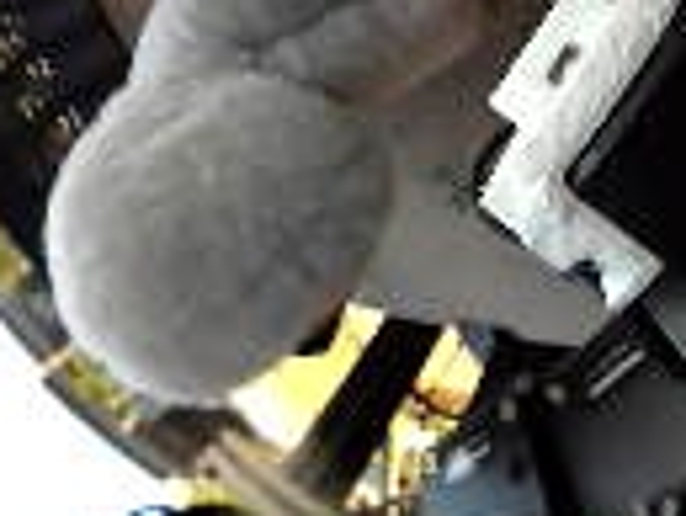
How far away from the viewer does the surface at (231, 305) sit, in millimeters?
76

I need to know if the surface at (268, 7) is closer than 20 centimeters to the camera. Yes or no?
Yes.

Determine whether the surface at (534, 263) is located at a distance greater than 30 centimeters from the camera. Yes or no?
No.

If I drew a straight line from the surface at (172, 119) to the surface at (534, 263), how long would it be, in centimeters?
16.5

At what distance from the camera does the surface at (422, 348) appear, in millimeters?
416

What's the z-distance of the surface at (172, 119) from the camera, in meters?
0.074

